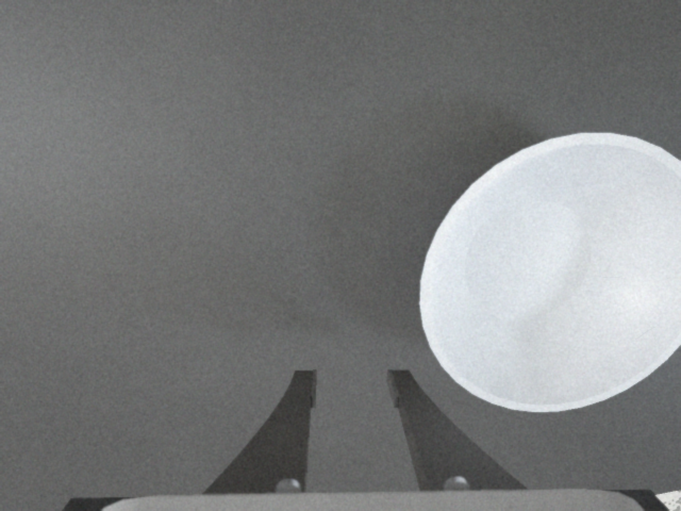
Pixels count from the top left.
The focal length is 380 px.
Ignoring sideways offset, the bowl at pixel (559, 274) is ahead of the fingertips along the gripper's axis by 0.6 inches.
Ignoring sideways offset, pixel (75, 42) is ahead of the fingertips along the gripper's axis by 0.7 inches.
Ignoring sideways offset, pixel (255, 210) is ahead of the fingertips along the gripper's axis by 0.8 inches.
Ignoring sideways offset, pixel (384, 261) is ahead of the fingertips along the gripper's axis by 0.8 inches.
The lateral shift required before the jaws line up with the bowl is 3.2 inches to the right.
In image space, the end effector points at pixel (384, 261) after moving up.
